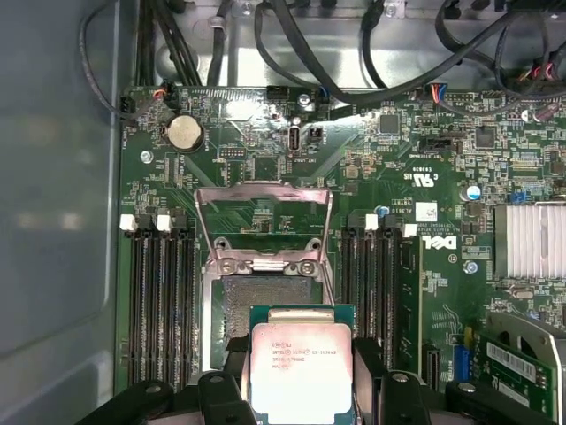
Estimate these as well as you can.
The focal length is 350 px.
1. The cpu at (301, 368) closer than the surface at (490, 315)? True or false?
true
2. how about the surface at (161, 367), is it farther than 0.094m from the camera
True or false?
true
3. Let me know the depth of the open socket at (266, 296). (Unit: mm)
From the lens, the open socket at (266, 296) is about 206mm away.
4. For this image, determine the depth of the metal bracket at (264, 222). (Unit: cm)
The distance between the lens and the metal bracket at (264, 222) is 21.1cm.
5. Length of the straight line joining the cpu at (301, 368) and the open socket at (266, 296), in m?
The distance separating the cpu at (301, 368) and the open socket at (266, 296) is roughly 0.066m.
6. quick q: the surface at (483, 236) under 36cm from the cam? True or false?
true
